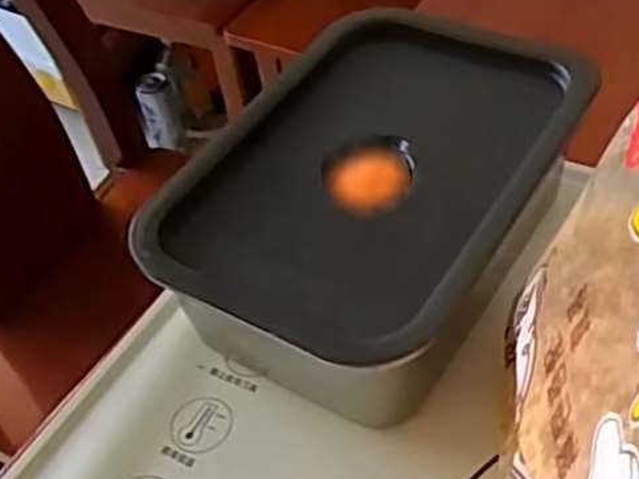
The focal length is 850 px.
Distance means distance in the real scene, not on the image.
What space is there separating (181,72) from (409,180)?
4.515 ft

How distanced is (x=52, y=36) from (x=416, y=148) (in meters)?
0.648

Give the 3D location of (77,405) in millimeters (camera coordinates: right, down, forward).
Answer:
(-119, 82, 426)

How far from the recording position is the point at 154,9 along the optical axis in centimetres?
144.5

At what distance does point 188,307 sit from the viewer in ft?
1.400

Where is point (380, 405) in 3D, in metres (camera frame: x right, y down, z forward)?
(0.028, 0.076, 0.383)

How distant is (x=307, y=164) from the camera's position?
1.380 ft

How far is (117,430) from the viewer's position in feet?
1.351

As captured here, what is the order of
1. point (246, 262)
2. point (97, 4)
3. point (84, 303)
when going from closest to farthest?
point (246, 262), point (84, 303), point (97, 4)

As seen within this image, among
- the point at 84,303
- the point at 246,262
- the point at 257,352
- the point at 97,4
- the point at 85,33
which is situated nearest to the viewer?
the point at 246,262

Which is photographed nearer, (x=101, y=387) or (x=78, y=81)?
(x=101, y=387)

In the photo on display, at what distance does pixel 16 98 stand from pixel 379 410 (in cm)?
66.2

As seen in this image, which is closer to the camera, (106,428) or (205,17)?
(106,428)

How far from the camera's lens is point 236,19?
127.4 centimetres

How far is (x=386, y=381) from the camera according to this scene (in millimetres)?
383

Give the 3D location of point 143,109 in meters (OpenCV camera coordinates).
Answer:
(-0.339, -0.252, 1.670)

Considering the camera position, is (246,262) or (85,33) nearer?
(246,262)

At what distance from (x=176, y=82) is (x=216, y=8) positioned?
44.2 centimetres

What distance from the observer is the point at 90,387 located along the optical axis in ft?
1.416

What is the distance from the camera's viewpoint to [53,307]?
3.449ft

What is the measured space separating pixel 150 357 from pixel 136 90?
1.266m

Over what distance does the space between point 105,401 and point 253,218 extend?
0.120 meters

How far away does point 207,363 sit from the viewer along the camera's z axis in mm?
429
